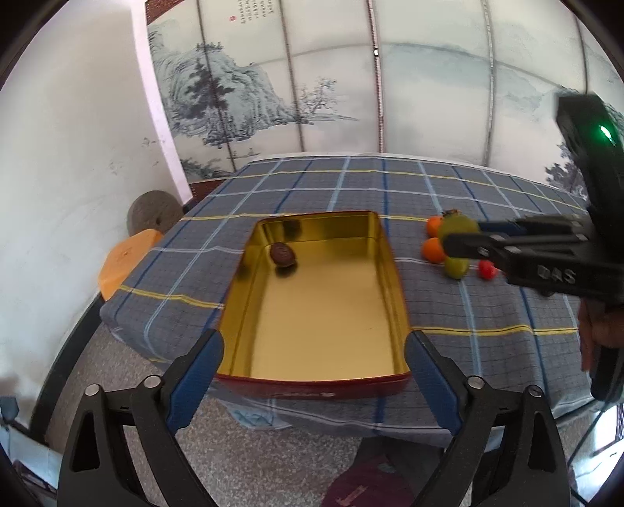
Query: please estimate depth for the point at (498, 162)
[A] 19.7 cm [B] 75.6 cm [C] 10.1 cm [D] 38.6 cm
Result: [B]
Query: Compute the depth of the brown fruit seen at (283, 254) in camera coordinates.
[A] 31.8 cm [B] 8.5 cm [C] 13.2 cm [D] 20.5 cm
Result: [A]
Query: Camera distance of the point at (493, 145)?
[A] 36.2 cm [B] 72.2 cm
Result: [B]
Query: Given the point at (452, 171) and the orange stool seen at (125, 261), return the one farther from the camera.
[A] the point at (452, 171) [B] the orange stool seen at (125, 261)
Result: [B]
